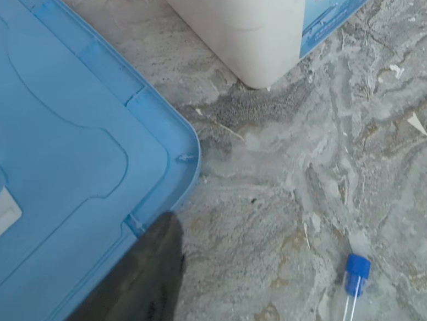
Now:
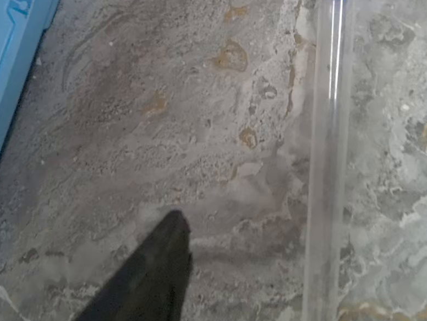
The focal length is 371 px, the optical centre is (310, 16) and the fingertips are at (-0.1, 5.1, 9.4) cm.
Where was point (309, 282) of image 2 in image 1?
out of view
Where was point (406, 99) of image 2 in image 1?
out of view
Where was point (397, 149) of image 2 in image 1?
out of view
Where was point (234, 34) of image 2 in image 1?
[275, 299]
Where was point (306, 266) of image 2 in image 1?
out of view
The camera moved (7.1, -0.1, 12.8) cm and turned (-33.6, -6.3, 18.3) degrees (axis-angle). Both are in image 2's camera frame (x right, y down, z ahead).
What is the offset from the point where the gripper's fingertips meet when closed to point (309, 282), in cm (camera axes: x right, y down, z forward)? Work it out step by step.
Same point in image 1: out of view, so can't triangulate
Depth by eye ≈ 15.5 cm
Right of the camera ≈ 0.0 cm
Down from the camera ≈ 10.4 cm
From the fingertips = (right, down, depth) - fingertips = (0.0, 10.4, 15.5) - (-0.1, 5.1, 9.4) = (0.1, 5.3, 6.1) cm
Is that point where the fingertips would close? no
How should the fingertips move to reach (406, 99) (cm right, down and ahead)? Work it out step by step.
Same point in image 1: out of view, so can't triangulate
Depth by eye ≈ 15.0 cm
Right of the camera ≈ 3.9 cm
Down from the camera ≈ 3.1 cm
From the fingertips = (right, down, depth) - fingertips = (3.9, 3.1, 15.0) - (-0.1, 5.1, 9.4) = (4.0, -2.0, 5.6) cm
Is that point where the fingertips would close? no
